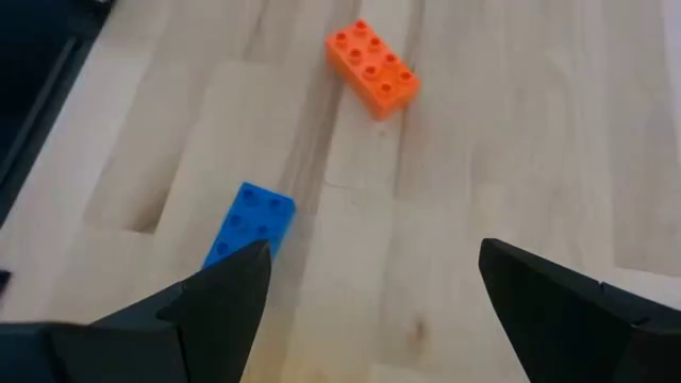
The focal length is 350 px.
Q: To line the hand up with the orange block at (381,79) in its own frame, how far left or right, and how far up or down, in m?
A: right 0.014 metres / up 0.046 metres
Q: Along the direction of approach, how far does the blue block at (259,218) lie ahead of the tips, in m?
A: 0.074 metres
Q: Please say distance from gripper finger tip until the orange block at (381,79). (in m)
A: 0.144 metres
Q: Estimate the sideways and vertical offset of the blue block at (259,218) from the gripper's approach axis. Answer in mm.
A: left 56 millimetres / down 23 millimetres
